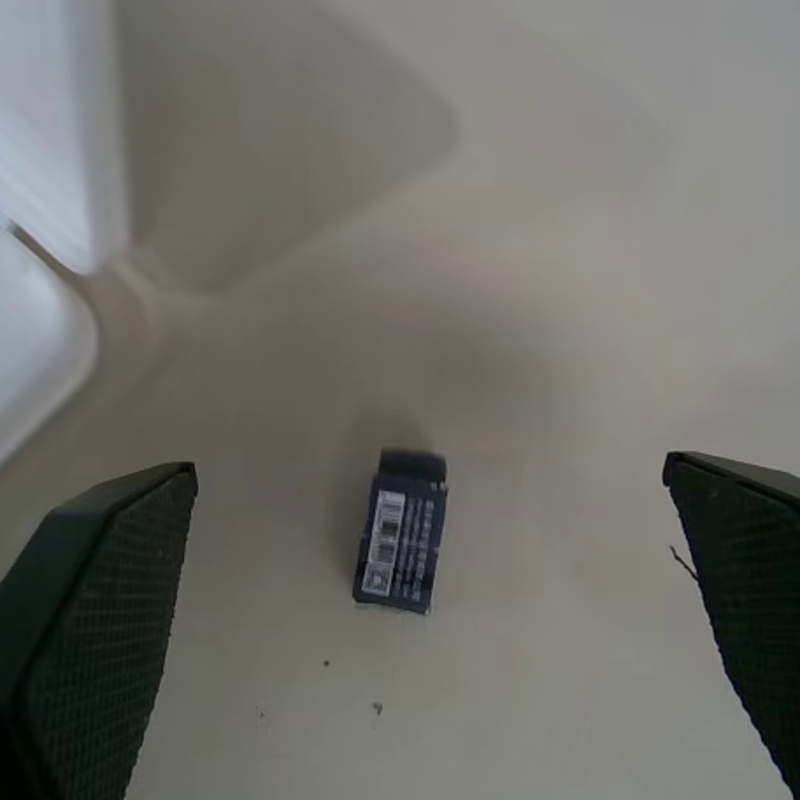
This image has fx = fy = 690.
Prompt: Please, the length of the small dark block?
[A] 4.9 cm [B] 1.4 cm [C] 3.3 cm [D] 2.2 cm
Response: C

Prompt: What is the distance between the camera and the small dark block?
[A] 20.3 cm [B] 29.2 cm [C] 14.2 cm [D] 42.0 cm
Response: C

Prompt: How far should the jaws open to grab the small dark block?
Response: 1.5 cm

